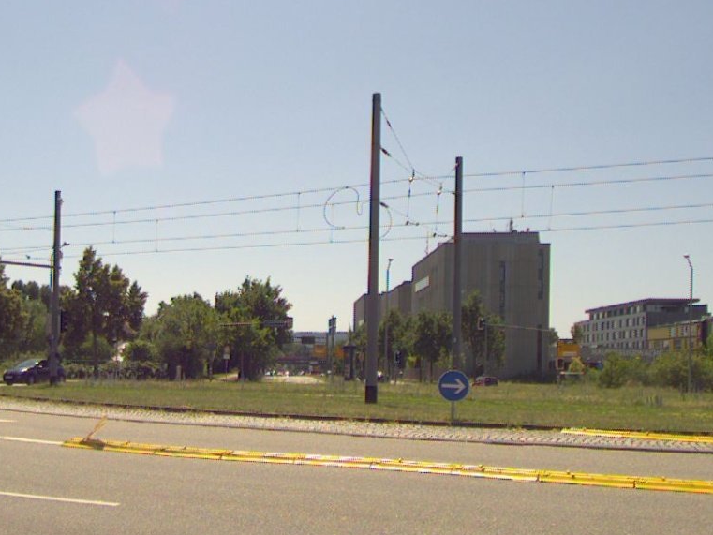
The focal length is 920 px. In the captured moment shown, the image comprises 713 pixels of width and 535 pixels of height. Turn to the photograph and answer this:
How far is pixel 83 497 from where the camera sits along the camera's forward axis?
8121 millimetres

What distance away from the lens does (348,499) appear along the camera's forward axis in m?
8.76

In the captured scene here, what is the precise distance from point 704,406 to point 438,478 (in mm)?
5434

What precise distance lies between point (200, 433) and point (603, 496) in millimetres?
6818

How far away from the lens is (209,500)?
8429 mm

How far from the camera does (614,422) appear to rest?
17.8 m

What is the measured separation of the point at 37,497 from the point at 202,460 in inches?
129

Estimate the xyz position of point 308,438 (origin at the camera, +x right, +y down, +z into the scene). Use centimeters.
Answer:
(-76, 257, 1459)

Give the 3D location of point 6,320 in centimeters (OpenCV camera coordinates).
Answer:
(-2561, 361, 6449)

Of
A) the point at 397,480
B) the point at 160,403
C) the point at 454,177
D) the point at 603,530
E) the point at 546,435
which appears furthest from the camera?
the point at 454,177

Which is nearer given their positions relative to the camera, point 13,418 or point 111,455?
point 111,455

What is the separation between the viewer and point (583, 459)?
13.0 metres

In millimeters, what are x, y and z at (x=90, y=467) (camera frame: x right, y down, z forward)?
(-3042, 2202, 10163)

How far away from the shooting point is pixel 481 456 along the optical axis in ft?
39.4

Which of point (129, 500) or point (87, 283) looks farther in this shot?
point (87, 283)

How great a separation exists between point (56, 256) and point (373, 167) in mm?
19113

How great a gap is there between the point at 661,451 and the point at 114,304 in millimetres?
69869

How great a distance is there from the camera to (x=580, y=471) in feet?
37.1

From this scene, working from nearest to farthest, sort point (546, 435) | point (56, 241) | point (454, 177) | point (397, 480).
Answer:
point (397, 480)
point (546, 435)
point (454, 177)
point (56, 241)

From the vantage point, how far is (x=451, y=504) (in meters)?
8.69

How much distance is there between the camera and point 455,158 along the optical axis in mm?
36255

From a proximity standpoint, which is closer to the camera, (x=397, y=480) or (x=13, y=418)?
(x=397, y=480)

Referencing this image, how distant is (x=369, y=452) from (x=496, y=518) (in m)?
3.96
